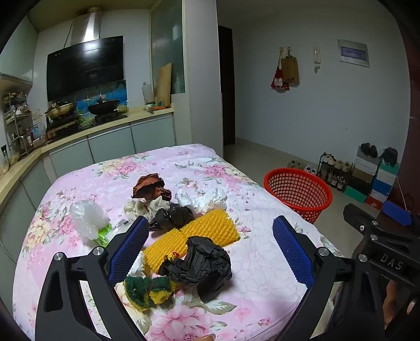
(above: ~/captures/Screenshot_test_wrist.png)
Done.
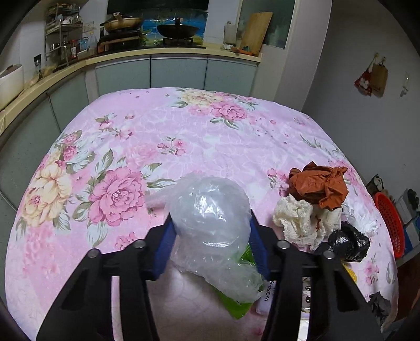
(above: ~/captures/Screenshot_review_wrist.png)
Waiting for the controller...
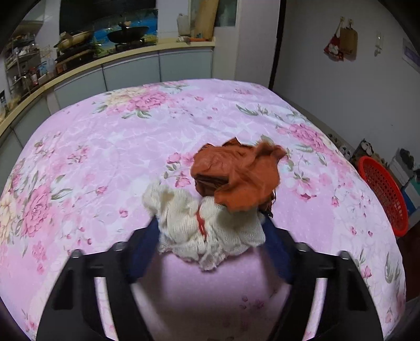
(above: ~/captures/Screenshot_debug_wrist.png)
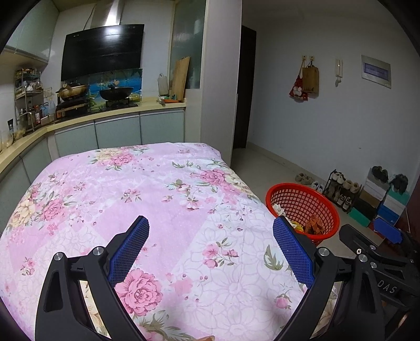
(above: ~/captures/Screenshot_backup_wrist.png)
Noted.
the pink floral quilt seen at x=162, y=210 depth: 290 millimetres
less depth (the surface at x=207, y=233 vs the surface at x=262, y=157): The surface at x=207, y=233
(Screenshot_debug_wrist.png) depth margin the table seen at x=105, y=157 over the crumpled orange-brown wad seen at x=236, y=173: 99 millimetres
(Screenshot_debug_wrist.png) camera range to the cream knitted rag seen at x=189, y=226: 98 millimetres
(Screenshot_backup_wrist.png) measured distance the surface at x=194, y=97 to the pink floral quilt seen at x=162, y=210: 1040 millimetres
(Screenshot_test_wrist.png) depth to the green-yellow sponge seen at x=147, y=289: 143 millimetres
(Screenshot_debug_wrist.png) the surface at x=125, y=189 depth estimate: 146 millimetres
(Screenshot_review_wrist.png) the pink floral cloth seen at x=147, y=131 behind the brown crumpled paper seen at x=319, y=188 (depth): 112 millimetres
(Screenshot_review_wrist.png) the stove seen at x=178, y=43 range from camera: 906 millimetres
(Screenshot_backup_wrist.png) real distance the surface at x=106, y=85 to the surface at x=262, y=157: 2292 millimetres
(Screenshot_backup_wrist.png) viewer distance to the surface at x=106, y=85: 1218 millimetres
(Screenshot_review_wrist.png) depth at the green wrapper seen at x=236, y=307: 92 millimetres
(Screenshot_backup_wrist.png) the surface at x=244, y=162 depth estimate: 2124 millimetres
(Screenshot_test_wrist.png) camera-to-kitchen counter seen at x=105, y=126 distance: 999 millimetres
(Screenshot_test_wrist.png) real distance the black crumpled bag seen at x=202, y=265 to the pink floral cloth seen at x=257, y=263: 97 millimetres
